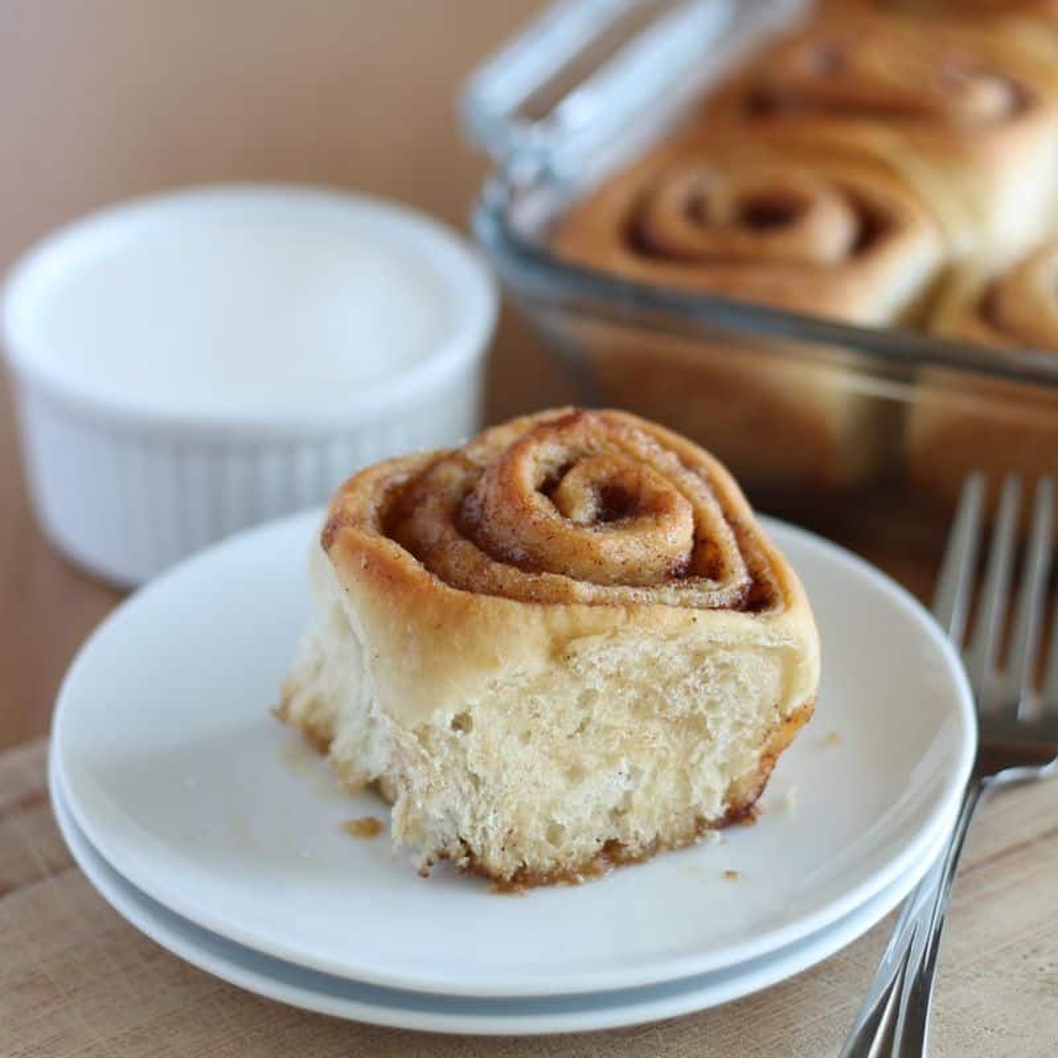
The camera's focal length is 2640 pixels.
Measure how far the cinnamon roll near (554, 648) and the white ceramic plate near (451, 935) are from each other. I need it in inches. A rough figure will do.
2 inches
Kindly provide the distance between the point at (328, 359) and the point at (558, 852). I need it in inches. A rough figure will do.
7 inches
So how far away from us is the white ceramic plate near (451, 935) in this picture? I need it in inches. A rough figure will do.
17 inches
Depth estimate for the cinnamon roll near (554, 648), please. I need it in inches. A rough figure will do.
18 inches
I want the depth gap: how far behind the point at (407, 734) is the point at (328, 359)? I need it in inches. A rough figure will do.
6 inches
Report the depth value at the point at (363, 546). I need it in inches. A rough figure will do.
18 inches
